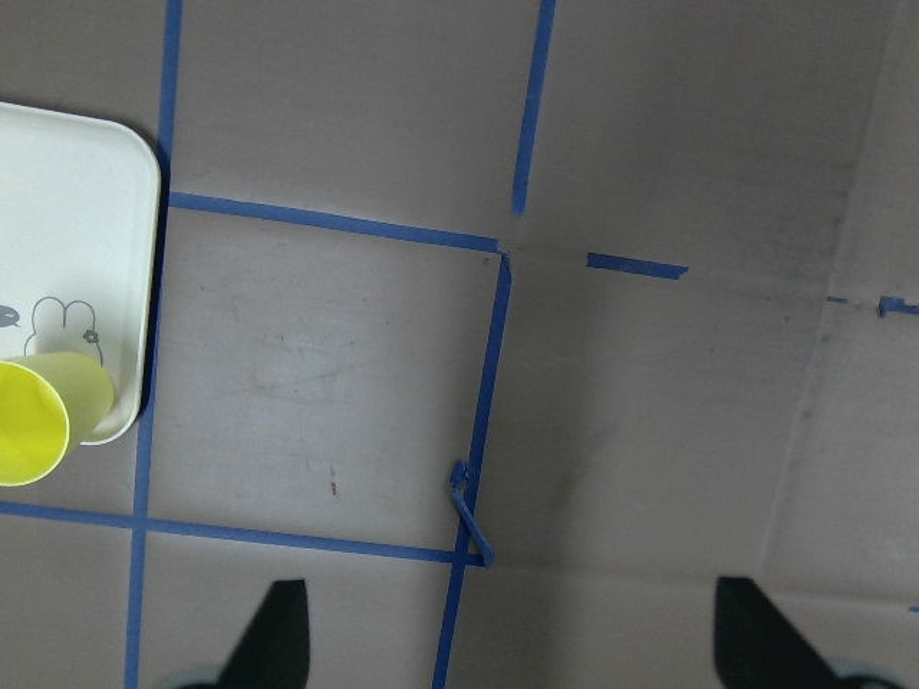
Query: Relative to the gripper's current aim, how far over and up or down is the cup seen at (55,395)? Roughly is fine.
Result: Left 25 centimeters, up 1 centimeter
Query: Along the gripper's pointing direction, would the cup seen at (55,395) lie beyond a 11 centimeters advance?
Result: Yes
